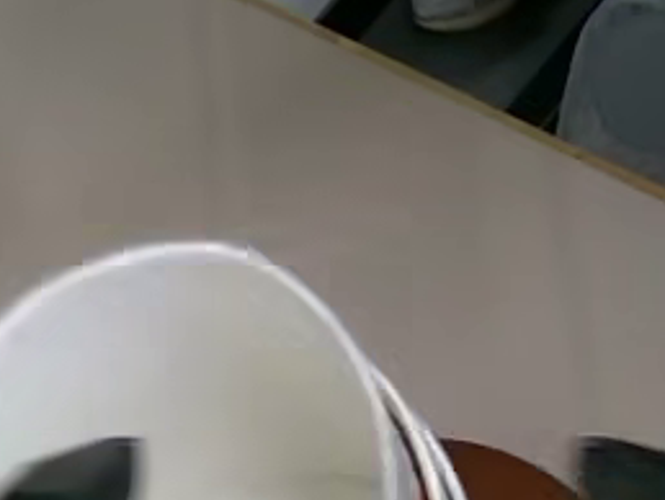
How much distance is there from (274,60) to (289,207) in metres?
0.054

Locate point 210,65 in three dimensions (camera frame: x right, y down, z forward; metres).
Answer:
(-0.040, -0.058, 0.335)

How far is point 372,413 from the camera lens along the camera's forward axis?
0.133 metres

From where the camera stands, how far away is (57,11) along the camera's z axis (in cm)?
37.2

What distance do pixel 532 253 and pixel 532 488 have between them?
2.49 inches

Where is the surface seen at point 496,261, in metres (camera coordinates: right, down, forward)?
(0.042, 0.004, 0.269)

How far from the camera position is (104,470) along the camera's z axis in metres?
0.089

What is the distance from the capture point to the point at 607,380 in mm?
246

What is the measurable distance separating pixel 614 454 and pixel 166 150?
0.238m

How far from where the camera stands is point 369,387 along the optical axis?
0.126 m

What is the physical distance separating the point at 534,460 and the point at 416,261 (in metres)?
0.064

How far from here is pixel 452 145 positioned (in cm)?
29.0

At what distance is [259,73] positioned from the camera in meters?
0.327

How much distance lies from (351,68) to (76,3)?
11.7 centimetres

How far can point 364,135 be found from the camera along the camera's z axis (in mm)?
302

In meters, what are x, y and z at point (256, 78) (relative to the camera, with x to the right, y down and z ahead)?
(-0.024, -0.053, 0.326)

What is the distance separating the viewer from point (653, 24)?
0.422 metres

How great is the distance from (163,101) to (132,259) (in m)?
0.203
